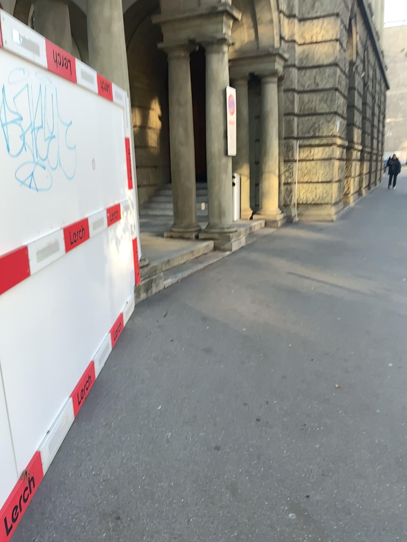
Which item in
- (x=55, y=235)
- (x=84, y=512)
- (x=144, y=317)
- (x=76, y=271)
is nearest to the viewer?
(x=84, y=512)

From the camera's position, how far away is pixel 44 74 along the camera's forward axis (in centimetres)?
236

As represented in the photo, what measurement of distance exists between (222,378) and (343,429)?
3.01ft

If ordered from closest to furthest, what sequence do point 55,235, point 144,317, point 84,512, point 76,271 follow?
point 84,512 → point 55,235 → point 76,271 → point 144,317

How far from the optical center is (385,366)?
3330 millimetres

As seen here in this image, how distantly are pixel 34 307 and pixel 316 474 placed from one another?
160 centimetres

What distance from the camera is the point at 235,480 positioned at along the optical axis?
2176 millimetres

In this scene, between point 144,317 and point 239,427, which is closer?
point 239,427

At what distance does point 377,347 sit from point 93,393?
2244 millimetres

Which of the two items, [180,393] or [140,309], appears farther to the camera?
[140,309]

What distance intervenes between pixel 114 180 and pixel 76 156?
1.18 meters

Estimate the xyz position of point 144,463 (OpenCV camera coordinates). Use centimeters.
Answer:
(-30, 102, 231)

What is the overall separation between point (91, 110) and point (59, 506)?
251cm

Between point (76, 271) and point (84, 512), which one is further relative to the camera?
point (76, 271)

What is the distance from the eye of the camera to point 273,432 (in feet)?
8.40

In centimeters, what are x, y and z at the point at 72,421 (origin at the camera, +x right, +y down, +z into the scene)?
(-78, 93, 269)

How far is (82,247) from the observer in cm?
304

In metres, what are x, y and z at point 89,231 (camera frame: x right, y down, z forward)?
(-0.81, -0.24, 3.21)

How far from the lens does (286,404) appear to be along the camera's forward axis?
2.85 meters

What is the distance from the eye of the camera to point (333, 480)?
85.4 inches

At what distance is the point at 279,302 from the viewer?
4.77 metres

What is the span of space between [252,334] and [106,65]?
9.85 ft

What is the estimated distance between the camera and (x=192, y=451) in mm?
2404
